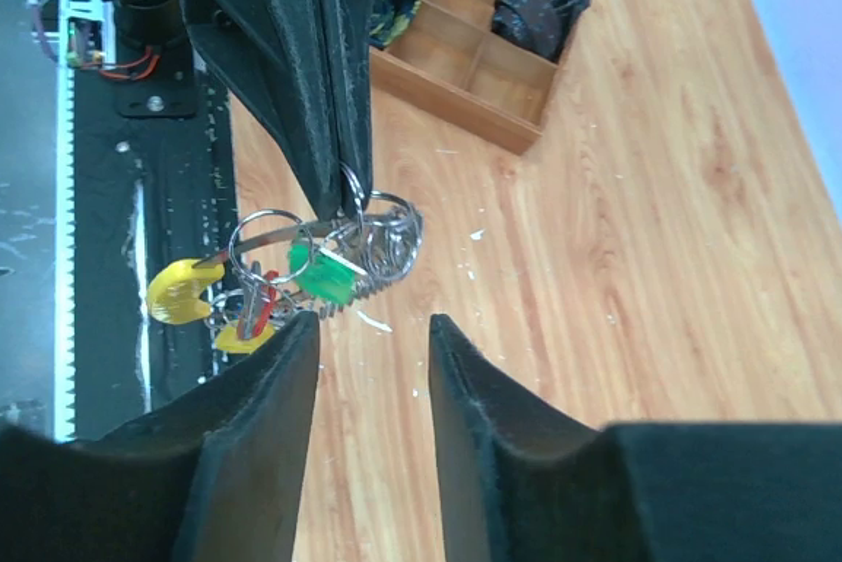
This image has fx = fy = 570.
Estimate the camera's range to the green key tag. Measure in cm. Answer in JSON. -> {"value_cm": 15.2}
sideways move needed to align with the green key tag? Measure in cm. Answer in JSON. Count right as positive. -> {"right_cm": -1.2}
